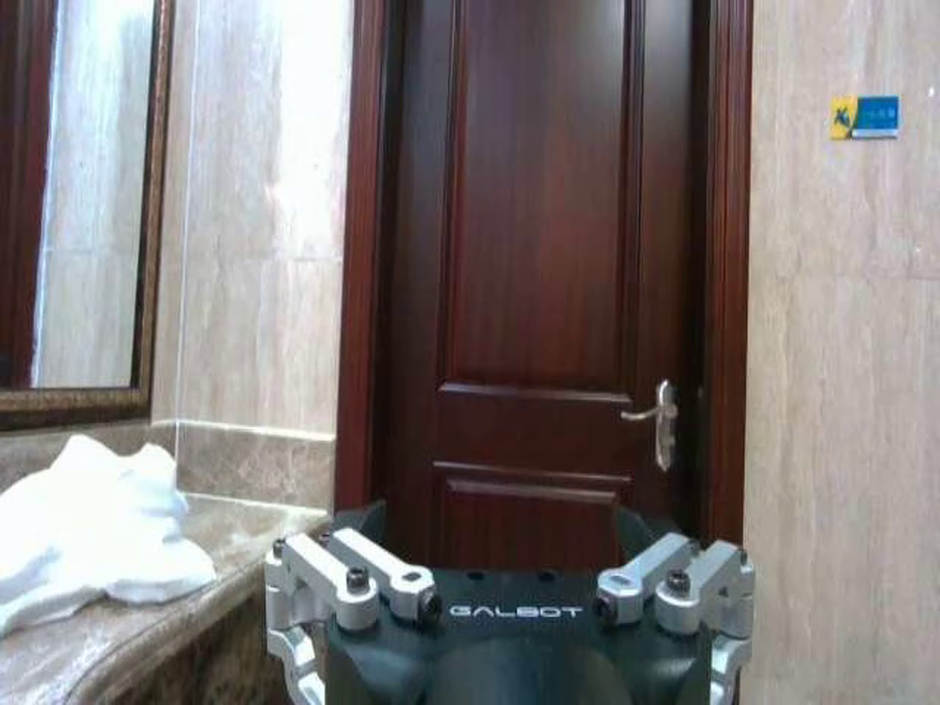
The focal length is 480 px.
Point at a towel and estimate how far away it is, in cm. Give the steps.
Position in the image: (88, 520)
Opposite edges: (71, 437), (106, 596)
Size in pixels = √((106 − 71)² + (596 − 437)²) = 163 px
Physical size ≈ 21.4 cm
Distance = focal length × physical size ÷ size in pixels = 480 × 21.4 ÷ 163 = 63.0 cm
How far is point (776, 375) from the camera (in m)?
0.925
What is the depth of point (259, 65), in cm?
108.8
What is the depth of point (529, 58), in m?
1.106
